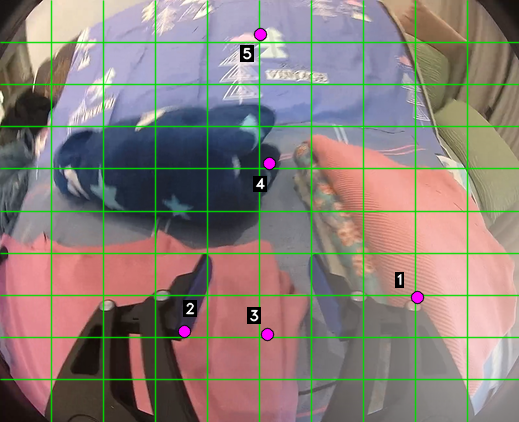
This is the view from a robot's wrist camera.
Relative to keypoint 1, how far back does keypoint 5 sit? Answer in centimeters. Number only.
37.3
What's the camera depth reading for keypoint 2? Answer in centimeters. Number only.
6.3
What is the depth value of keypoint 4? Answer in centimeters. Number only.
24.6
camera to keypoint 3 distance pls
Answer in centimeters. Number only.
9.8
